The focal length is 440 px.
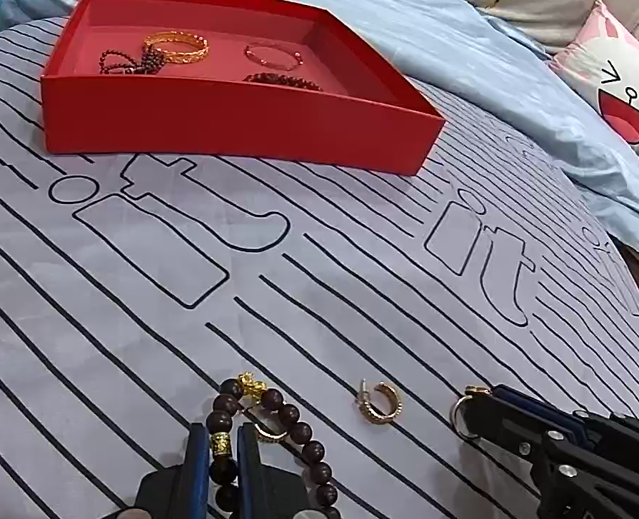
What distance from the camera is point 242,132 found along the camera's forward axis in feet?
0.786

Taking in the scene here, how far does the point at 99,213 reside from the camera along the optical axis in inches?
7.38

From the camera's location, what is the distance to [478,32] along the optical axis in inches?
35.15

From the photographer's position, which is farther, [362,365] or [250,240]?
[250,240]

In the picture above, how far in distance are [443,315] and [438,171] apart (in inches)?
5.76

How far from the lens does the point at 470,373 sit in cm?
20.5

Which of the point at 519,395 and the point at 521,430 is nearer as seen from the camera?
the point at 521,430

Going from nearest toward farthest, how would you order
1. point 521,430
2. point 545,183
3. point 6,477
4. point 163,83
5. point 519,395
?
point 6,477 < point 521,430 < point 519,395 < point 163,83 < point 545,183

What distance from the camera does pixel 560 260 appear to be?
0.320 m

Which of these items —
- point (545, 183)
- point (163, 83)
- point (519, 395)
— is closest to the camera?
point (519, 395)

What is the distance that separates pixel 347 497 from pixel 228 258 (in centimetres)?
11.5

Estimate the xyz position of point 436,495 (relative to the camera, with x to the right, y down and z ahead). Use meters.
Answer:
(0.052, 0.091, 0.154)

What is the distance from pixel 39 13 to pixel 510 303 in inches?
20.30

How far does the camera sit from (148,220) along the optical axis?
7.66 inches

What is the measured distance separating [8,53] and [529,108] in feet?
1.992

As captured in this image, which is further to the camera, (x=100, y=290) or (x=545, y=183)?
(x=545, y=183)

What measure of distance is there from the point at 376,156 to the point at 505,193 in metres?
0.148

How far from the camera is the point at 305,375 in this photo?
0.170m

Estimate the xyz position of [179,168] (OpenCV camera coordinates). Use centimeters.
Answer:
(-7.4, -5.2, 22.9)

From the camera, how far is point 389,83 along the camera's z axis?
327 mm

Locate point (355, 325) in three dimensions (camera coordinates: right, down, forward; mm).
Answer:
(16, 29, 196)

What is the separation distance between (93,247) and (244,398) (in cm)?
9.5

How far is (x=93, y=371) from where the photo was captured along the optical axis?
138 mm
